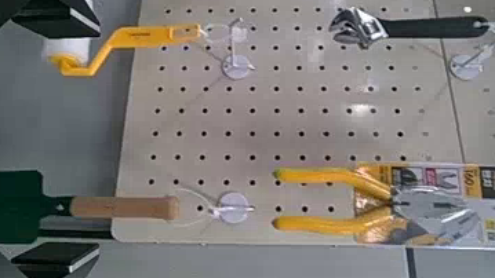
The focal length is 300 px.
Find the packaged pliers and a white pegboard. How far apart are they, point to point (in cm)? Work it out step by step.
Packaged pliers: pixel (418, 204), depth ≈ 24.5 cm
White pegboard: pixel (337, 105), depth ≈ 36.0 cm
Gap in the image plane ≈ 10.1 cm
Depth gap = 36.0 − 24.5 = 11.5 cm
Total distance = √(gap in the image plane² + depth gap²) = √(10.1² + 11.5²) = 15.3 cm
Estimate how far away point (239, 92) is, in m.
0.368
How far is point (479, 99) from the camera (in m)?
0.357
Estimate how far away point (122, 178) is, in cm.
34.4
